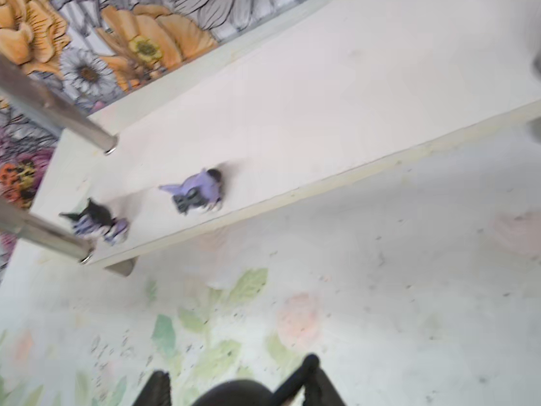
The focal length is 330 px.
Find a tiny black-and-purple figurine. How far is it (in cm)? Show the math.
Location: (199, 193)
Edges: (174, 202), (222, 184)
Apparent size = √((222 − 174)² + (202 − 184)²) = 51 px
Actual size ≈ 4.5 cm
Depth = focal length × actual size / apparent size = 330 × 4.5 / 51 = 29.1 cm
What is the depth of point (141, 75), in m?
0.701
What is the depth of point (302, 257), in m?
0.313
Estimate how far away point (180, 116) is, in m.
0.414
